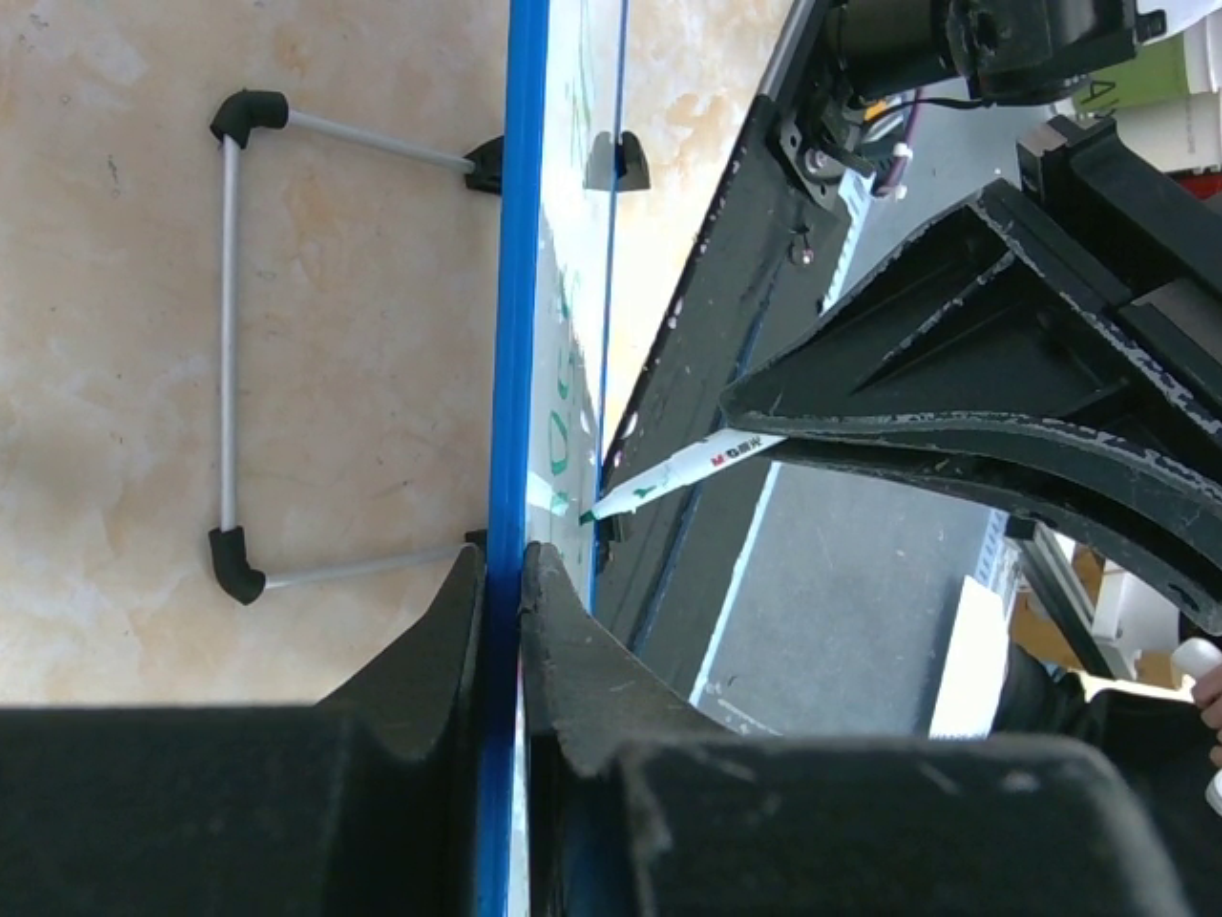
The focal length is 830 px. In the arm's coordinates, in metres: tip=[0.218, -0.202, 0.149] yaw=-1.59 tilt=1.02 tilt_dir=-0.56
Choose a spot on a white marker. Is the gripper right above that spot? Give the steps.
White marker: at (726, 447)
Where the gripper would land: (219, 504)
Gap right in the picture: about 0.103 m
Gap up in the picture: about 0.018 m
Picture right, in the arm's axes = (cos(yaw), sin(yaw)) = (cos(-1.59), sin(-1.59)) = (-0.019, -1.000)
Picture up, in the arm's axes = (-sin(yaw), cos(yaw)) = (1.000, -0.019)
Move = gap right * picture right + gap up * picture up = 0.103 * (-0.019, -1.000) + 0.018 * (1.000, -0.019) = (0.016, -0.103) m
Target = tip + move = (0.218, -0.202) + (0.016, -0.103) = (0.234, -0.305) m
Distance to move = sqrt(0.016^2 + (-0.103)^2) = 0.104 m
Lined up (within 0.02 m)? 0.104 >= 0.02, so no
